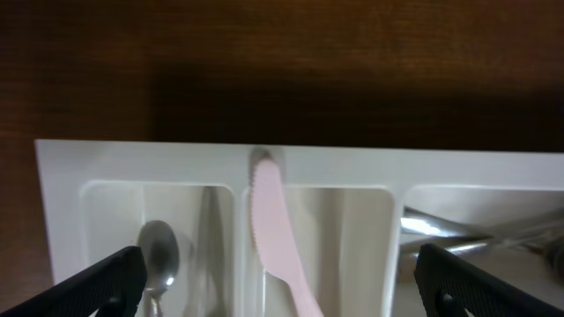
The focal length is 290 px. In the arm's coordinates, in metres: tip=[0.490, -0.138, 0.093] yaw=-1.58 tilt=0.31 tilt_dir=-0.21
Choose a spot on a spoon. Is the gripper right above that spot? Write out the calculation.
Spoon: at (157, 243)
Spot straight below the gripper: (274, 210)
Error right in the image: about -0.076 m
Error up in the image: about -0.037 m
Image right, in the arm's axes = (cos(yaw), sin(yaw)) = (cos(-1.58), sin(-1.58)) = (-0.009, -1.000)
Image up, in the arm's axes = (-sin(yaw), cos(yaw)) = (1.000, -0.009)
Move = error right * image right + error up * image up = -0.076 * (-0.009, -1.000) + (-0.037) * (1.000, -0.009) = (-0.036, 0.076) m
Goal = tip + move = (0.490, -0.138) + (-0.036, 0.076) = (0.454, -0.062) m
Distance to move = sqrt((-0.036)^2 + 0.076^2) = 0.084 m
Lined up (within 0.02 m)? 0.084 >= 0.02, so no
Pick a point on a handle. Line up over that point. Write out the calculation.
Handle: at (306, 304)
Spot straight below the gripper: (274, 210)
Error right in the image: about 0.025 m
Error up in the image: about -0.084 m
Image right, in the arm's axes = (cos(yaw), sin(yaw)) = (cos(-1.58), sin(-1.58)) = (-0.009, -1.000)
Image up, in the arm's axes = (-sin(yaw), cos(yaw)) = (1.000, -0.009)
Move = error right * image right + error up * image up = 0.025 * (-0.009, -1.000) + (-0.084) * (1.000, -0.009) = (-0.084, -0.024) m
Goal = tip + move = (0.490, -0.138) + (-0.084, -0.024) = (0.406, -0.162) m
Distance to move = sqrt((-0.084)^2 + (-0.024)^2) = 0.087 m
Lined up before the move (within 0.02 m)? 0.087 >= 0.02, so no
